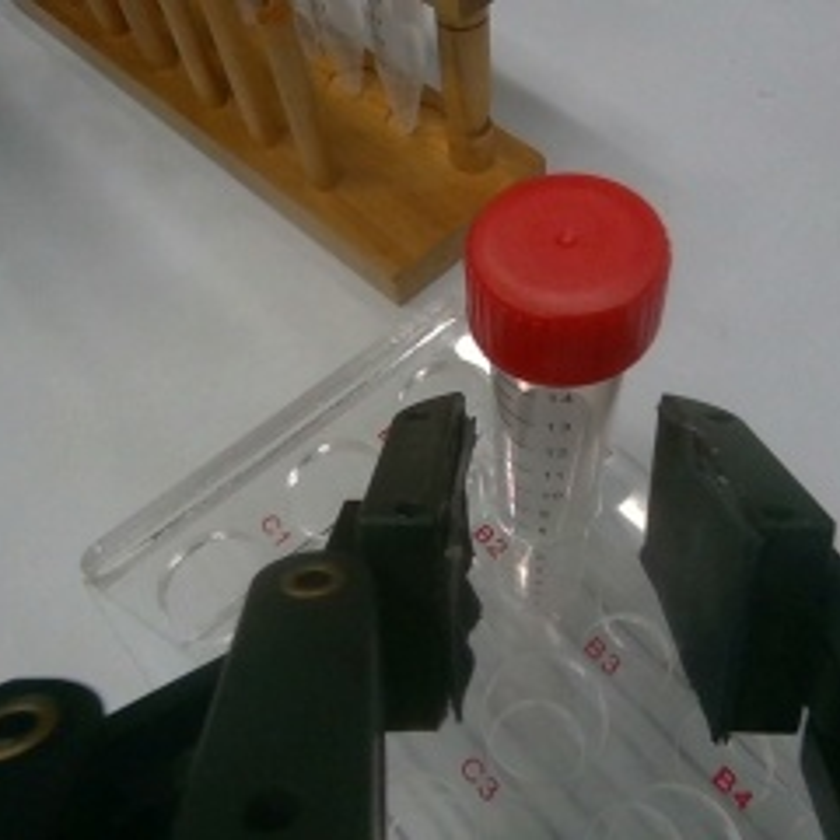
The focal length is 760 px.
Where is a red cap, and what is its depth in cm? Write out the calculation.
Position in the image: (565, 239)
Edge pixels: (467, 281), (666, 281)
Size in pixels = 666 - 467 = 199 px
Actual size ≈ 2.0 cm
Depth = focal length * actual size / size in pixels = 760 * 2.0 / 199 = 7.6 cm
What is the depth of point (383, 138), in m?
0.250
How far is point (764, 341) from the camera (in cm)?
22.4
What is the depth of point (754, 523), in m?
0.072
